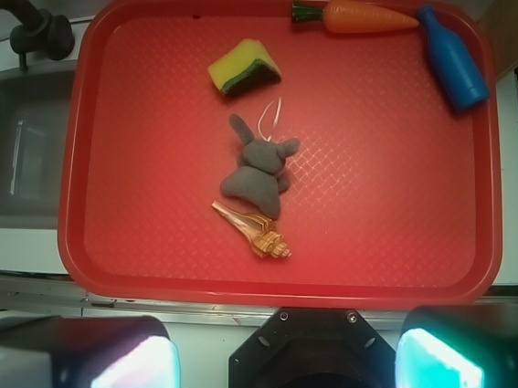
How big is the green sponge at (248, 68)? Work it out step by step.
Actual size ≈ 5.4 cm
Opposite edges: (217, 89), (268, 55)
Apparent size = √((268 - 217)² + (89 - 55)²) = 61 px
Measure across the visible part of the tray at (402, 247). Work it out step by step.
Actual size ≈ 40.6 cm
Opposite edges: (66, 151), (499, 157)
Apparent size = √((499 - 66)² + (157 - 151)²) = 433 px
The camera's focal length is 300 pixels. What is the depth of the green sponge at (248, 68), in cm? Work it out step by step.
Distance from the camera = focal length × actual size / apparent size = 300 × 5.4 / 61 = 26.6 cm
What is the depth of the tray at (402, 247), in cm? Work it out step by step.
Distance from the camera = focal length × actual size / apparent size = 300 × 40.6 / 433 = 28.1 cm
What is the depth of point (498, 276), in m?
0.277
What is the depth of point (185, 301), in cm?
26.5
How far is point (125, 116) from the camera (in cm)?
28.6
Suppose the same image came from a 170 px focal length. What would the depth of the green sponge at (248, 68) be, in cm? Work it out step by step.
Distance from the camera = focal length × actual size / apparent size = 170 × 5.4 / 61 = 15.0 cm
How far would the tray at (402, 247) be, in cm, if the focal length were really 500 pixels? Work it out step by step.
Distance from the camera = focal length × actual size / apparent size = 500 × 40.6 / 433 = 46.9 cm
